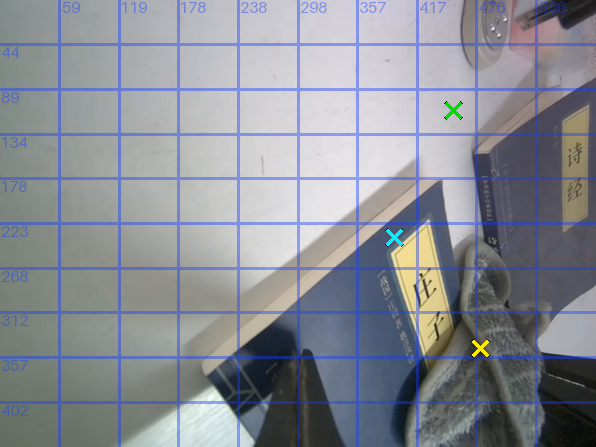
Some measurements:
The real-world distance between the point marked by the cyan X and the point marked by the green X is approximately 7.9 cm.
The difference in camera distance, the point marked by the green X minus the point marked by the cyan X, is 2.3 cm.
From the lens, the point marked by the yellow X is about 14.8 cm away.
